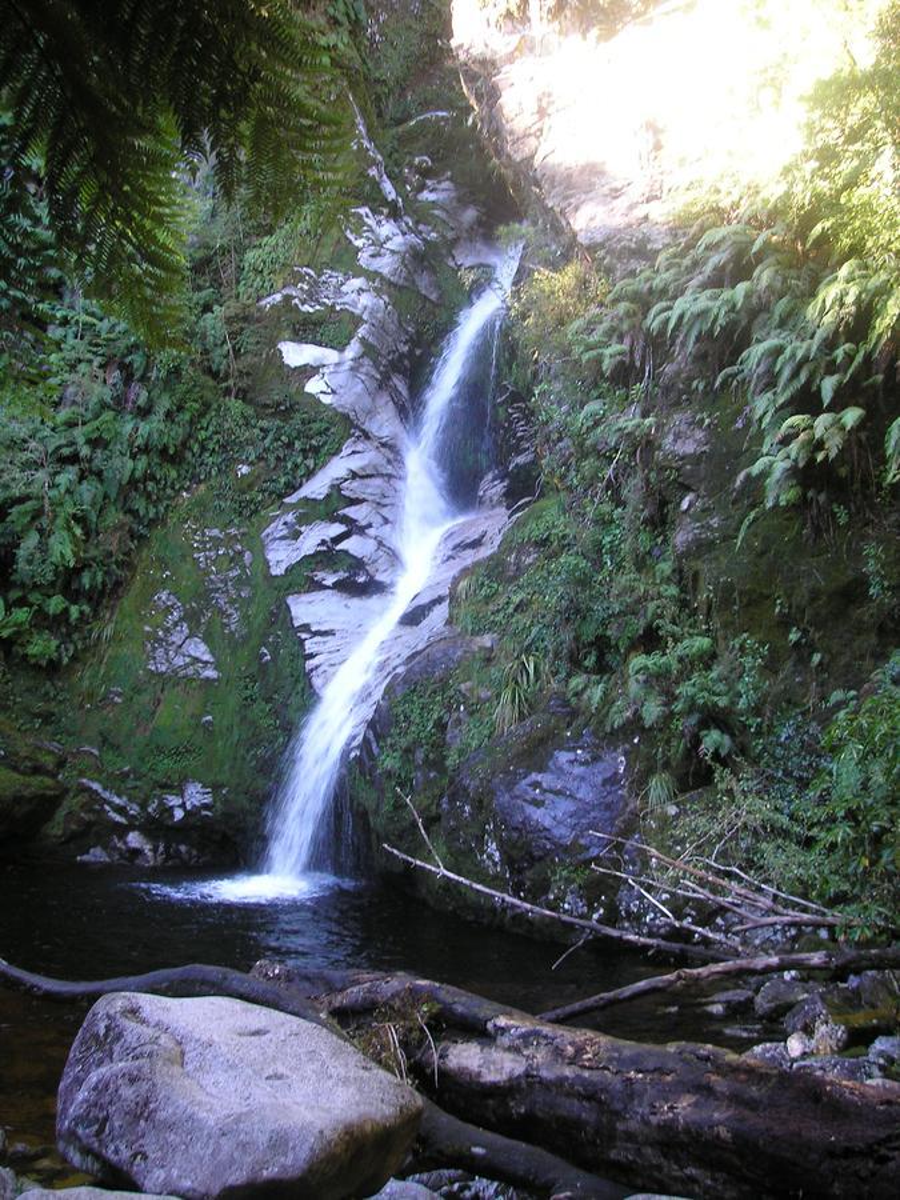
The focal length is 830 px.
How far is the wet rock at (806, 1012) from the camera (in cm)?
485.9
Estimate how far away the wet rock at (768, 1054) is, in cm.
458.0
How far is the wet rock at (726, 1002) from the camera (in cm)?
561.5
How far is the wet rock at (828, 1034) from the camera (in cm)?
451.6
